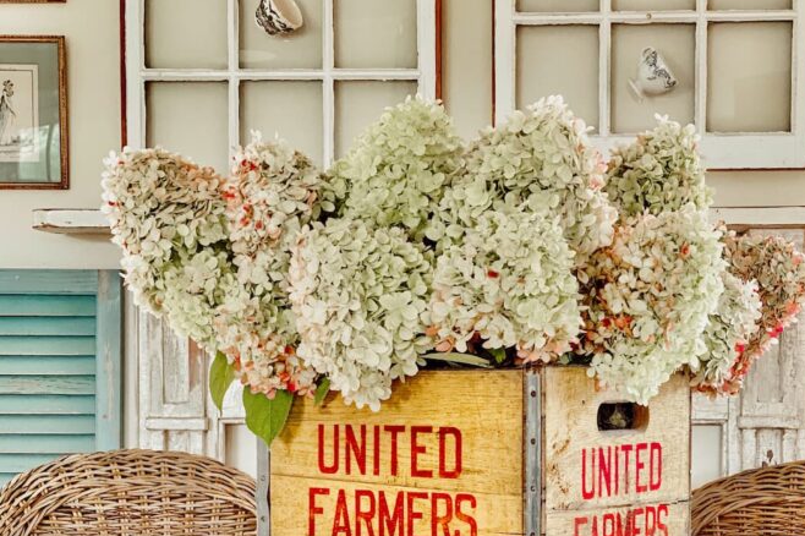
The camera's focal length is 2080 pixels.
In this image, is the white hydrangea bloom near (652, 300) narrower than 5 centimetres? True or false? false
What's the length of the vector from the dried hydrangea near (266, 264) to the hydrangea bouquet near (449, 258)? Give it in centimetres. about 18.6 centimetres
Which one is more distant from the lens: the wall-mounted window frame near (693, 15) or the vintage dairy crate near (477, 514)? the wall-mounted window frame
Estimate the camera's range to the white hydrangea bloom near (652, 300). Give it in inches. about 78.1 inches
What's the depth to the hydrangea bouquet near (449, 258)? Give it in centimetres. about 194.0 centimetres
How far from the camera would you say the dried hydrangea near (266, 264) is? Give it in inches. about 78.7 inches
